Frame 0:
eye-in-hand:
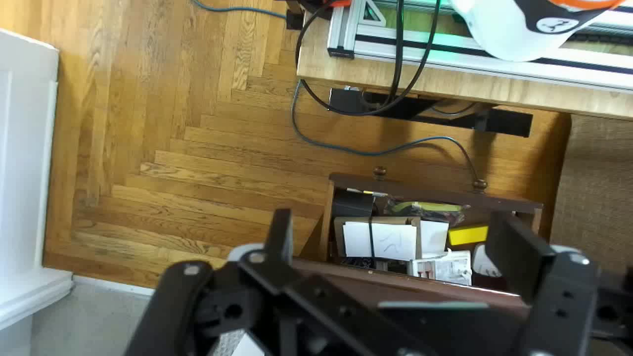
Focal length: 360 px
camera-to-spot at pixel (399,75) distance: 522 mm.
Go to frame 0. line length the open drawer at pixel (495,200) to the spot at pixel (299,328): 630 mm.
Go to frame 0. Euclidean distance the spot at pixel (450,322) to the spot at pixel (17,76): 1620 mm.
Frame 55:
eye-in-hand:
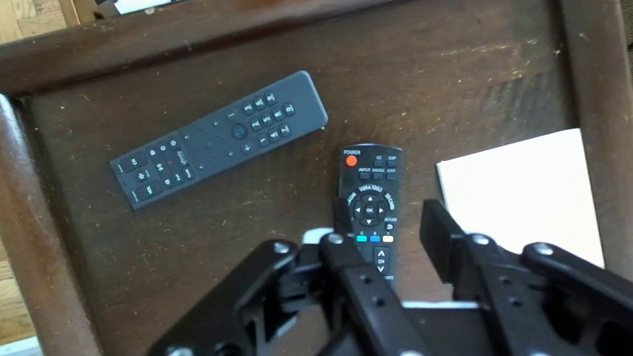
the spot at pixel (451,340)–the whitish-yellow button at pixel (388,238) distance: 208 mm.
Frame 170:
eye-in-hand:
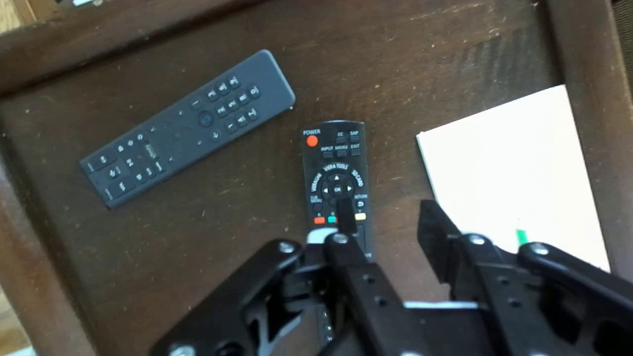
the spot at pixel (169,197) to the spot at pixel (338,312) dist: 230 mm.
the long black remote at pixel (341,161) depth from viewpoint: 275 mm.
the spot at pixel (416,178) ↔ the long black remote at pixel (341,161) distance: 71 mm.
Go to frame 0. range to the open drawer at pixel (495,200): 642 mm.
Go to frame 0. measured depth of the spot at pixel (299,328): 97 mm.
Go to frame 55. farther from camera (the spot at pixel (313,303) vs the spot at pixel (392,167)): The spot at pixel (392,167).
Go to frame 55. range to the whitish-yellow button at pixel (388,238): 290 mm.
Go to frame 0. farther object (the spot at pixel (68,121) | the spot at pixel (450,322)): The spot at pixel (68,121).
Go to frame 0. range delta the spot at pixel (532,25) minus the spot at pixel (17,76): -853 mm.
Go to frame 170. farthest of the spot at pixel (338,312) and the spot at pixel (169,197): The spot at pixel (169,197).
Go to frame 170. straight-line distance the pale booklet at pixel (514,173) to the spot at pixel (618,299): 227 mm.
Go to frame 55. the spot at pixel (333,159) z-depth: 305 mm.
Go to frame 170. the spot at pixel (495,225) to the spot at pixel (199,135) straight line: 254 mm.
